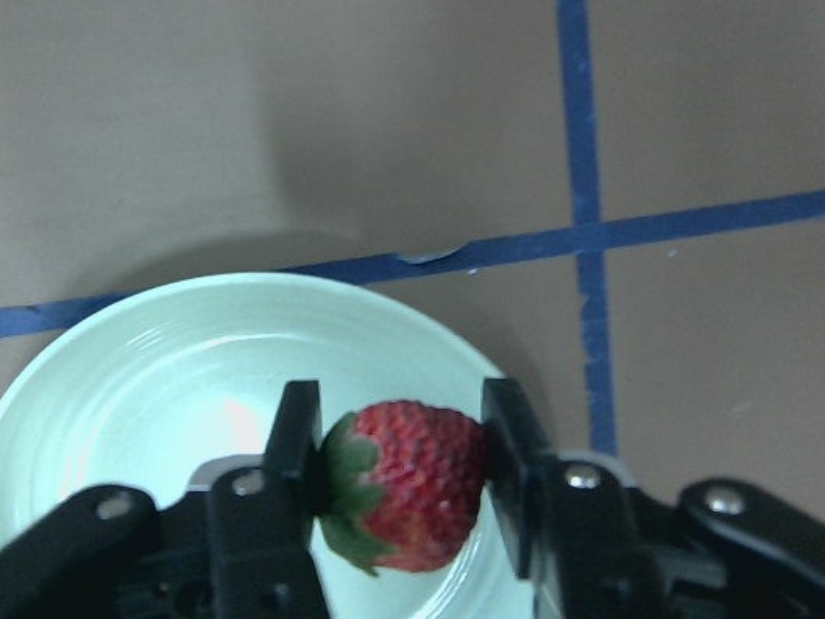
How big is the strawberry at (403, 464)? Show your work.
True span ≈ 3.1 cm
Opposite edges: (403, 401), (403, 569)
Span in the image = 569 - 401 = 168 px
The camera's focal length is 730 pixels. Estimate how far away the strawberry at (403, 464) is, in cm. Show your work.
Depth = focal length * true span / span in the image = 730 * 3.1 / 168 = 13.5 cm
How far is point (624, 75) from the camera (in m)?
0.229
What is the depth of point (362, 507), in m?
0.133
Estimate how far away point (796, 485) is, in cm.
27.1
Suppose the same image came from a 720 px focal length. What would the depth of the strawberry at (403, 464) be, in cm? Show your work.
Depth = focal length * true span / span in the image = 720 * 3.1 / 168 = 13.3 cm
